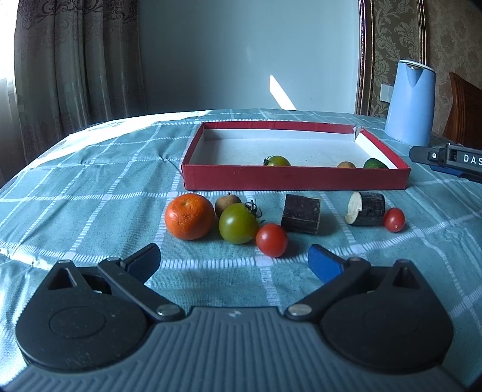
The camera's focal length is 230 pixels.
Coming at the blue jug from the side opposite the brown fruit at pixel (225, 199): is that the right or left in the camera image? right
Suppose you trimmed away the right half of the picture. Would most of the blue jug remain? no
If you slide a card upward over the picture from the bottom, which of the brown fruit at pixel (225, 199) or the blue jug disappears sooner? the brown fruit
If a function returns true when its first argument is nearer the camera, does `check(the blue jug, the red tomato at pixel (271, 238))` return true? no
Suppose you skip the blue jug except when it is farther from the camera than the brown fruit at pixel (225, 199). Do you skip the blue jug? no
